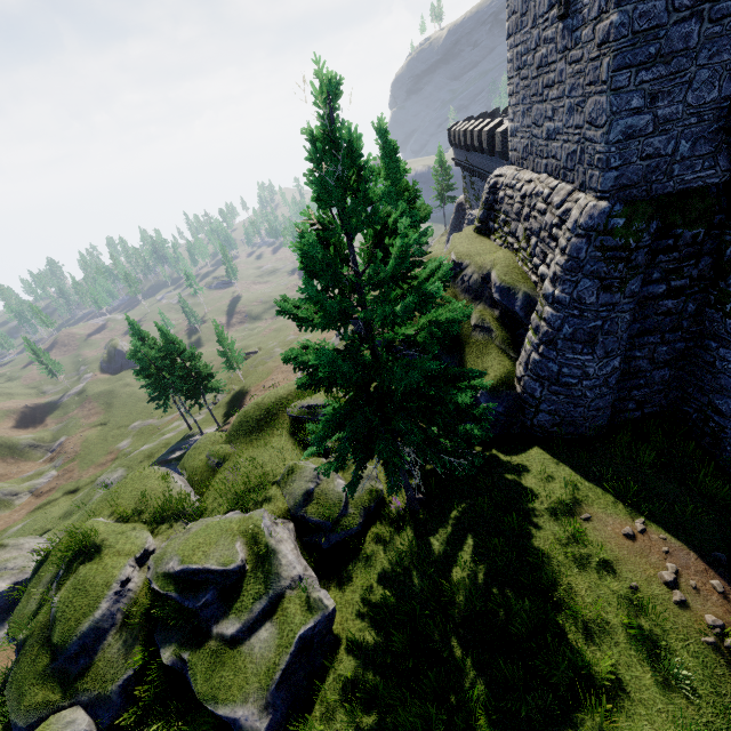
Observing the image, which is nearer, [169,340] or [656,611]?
[656,611]

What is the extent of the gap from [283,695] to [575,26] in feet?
65.3

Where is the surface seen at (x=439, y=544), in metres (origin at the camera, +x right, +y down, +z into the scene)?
(2.32, 5.62, 11.49)

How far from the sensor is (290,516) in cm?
1323

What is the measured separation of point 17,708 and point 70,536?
16.8ft

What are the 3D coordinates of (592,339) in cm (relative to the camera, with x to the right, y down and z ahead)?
(736, -83, 1186)

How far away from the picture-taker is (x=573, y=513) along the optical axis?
10891 mm

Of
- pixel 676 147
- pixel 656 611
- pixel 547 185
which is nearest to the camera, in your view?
pixel 656 611

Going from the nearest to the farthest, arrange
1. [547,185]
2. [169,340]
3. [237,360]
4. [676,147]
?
[676,147], [547,185], [169,340], [237,360]

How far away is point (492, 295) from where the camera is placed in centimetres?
1686

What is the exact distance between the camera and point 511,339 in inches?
620

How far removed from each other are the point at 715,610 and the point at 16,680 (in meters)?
18.0

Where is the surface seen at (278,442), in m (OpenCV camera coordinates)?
(-4.27, 3.76, 17.84)

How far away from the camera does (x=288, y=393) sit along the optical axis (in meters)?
20.4

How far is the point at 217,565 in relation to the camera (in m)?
10.5

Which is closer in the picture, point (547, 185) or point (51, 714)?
point (51, 714)

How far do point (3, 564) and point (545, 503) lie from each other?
28102 millimetres

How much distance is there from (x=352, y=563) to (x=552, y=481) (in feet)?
23.5

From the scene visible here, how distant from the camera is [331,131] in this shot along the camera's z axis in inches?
282

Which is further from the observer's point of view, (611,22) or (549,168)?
(549,168)

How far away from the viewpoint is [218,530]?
11766 mm

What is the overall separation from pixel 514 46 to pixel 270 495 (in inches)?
826

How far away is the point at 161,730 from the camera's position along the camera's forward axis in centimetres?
948
